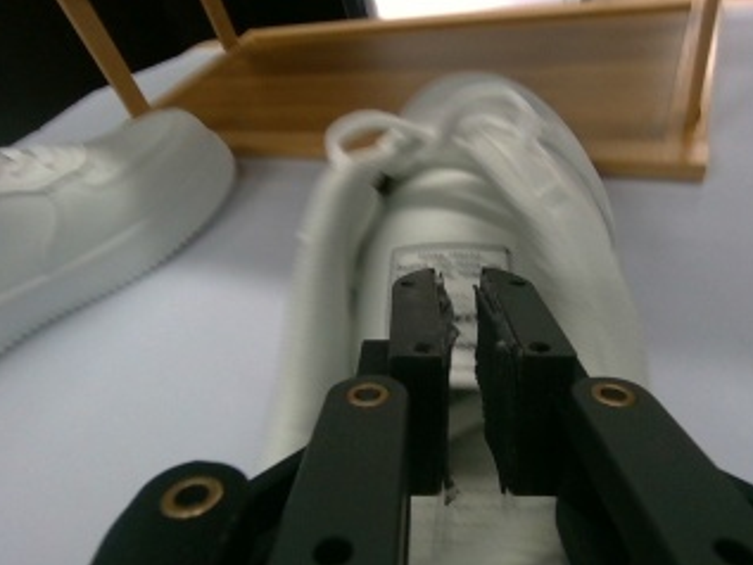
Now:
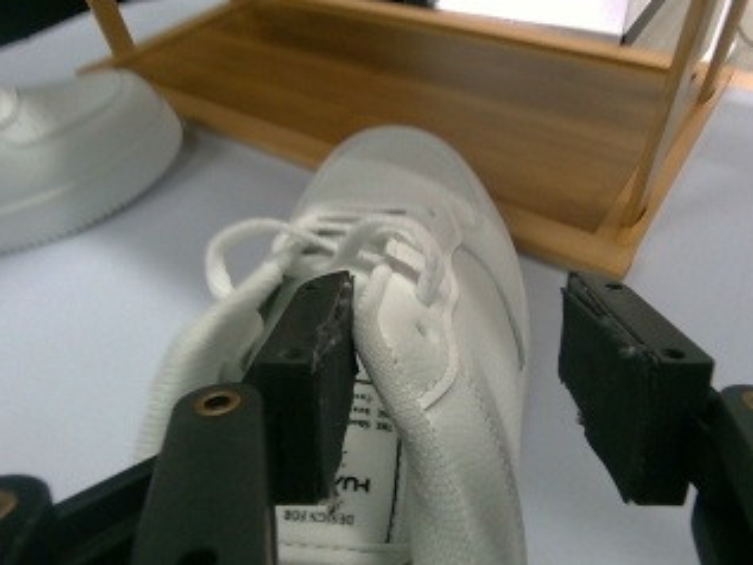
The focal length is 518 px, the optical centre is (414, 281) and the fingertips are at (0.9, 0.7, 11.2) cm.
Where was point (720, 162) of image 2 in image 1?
[745, 65]
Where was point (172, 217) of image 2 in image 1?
[247, 231]
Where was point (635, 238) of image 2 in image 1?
[701, 138]
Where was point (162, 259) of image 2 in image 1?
[253, 267]
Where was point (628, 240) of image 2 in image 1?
[696, 140]
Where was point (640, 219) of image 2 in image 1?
[698, 122]
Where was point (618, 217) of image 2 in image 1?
[681, 122]
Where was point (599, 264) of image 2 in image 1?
[678, 165]
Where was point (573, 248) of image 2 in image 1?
[646, 157]
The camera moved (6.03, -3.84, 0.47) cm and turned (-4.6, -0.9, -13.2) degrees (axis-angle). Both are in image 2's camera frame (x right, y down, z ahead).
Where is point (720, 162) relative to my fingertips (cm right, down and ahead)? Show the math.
Same point in image 1: (745, 65)
Lens distortion: small
With the camera's turn undone = (745, 65) rotated by (4.6, 0.9, 13.2) degrees = (815, 99)
Disparity in x = 815 - 720 = 95 px
Pixels from centre = 815 - 414 = 401 px
Depth = (focal length * move right - pixels from centre * move ahead) / disparity = (518 * 6.03 - 401 * 0.47) / 95 = (3123.54 - 188.47) / 95 = 2935.07 / 95 = 30.9 cm
Right of the camera ~ 18.5 cm
Down from the camera ~ -7.2 cm
From the fingertips = (right, down, depth) - fingertips = (18.5, -7.2, 30.9) - (0.9, 0.7, 11.2) = (17.6, -7.9, 19.7) cm
Between the fingers? no
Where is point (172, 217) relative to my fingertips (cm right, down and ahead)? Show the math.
Same point in image 1: (247, 231)
Lens distortion: small
With the camera's turn undone = (247, 231) rotated by (4.6, 0.9, 13.2) degrees = (274, 153)
Disparity in x = 274 - 172 = 102 px
Pixels from centre = 274 - 414 = -140 px
Depth = (focal length * move right - pixels from centre * move ahead) / disparity = (518 * 6.03 - (-140) * 0.47) / 102 = (3123.54 - (-65.8)) / 102 = 3189.34 / 102 = 31.3 cm
Right of the camera = (x - centre x) * depth / focal length = (172 - 414) * 31.3 / 518 = -14.6 cm
Down from the camera = (y - centre y) * depth / focal length = (217 - 281) * 31.3 / 518 = -3.9 cm
From the fingertips = (right, down, depth) - fingertips = (-14.6, -3.9, 31.3) - (0.9, 0.7, 11.2) = (-15.5, -4.6, 20.1) cm
Between the fingers? no
